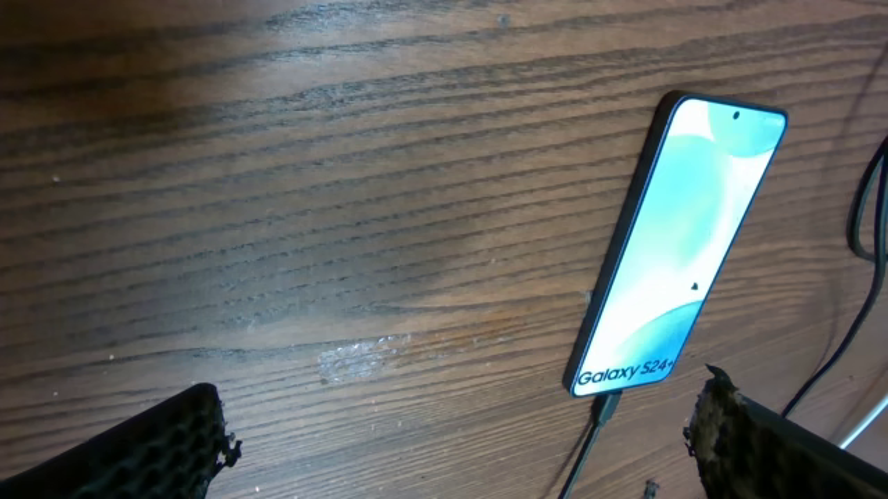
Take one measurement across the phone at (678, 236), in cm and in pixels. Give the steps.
Real span ≈ 15.5 cm
Edges: (625, 387), (727, 100)
Span in pixels = √((727 - 625)² + (387 - 100)²) = 305 px
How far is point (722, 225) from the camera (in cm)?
21.9
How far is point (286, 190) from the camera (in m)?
0.139
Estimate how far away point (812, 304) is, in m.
0.317
